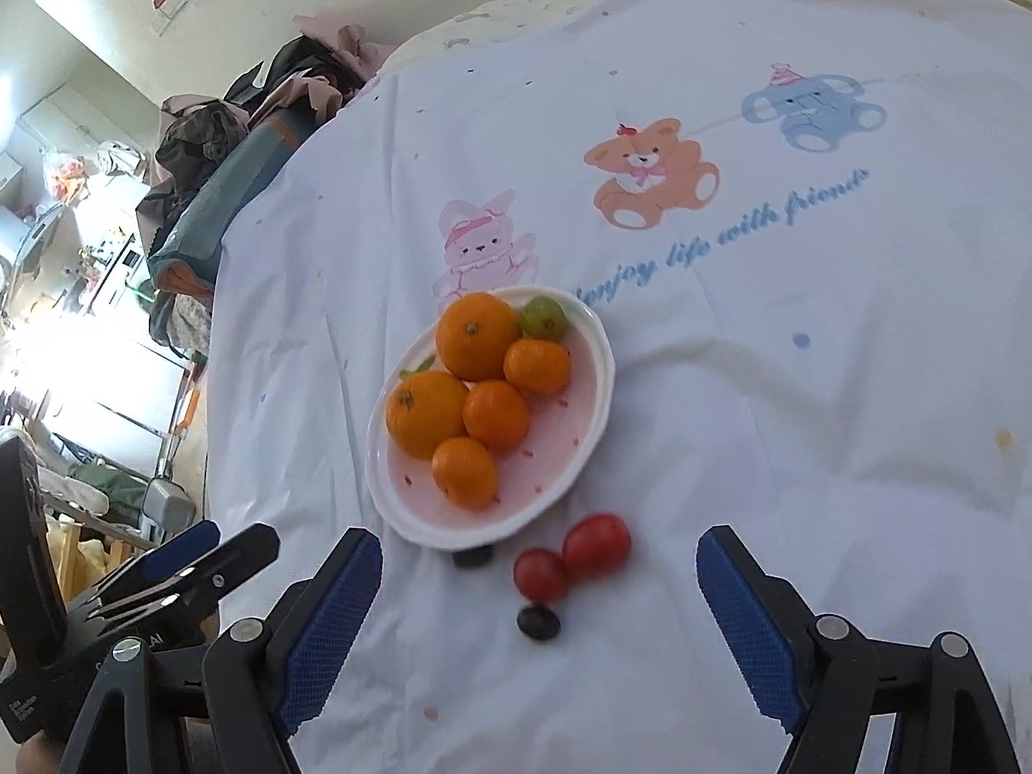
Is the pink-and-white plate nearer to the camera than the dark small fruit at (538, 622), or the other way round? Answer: the dark small fruit
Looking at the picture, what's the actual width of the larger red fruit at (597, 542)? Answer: approx. 3.8 centimetres
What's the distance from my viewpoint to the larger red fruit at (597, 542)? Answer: approx. 23.1 centimetres
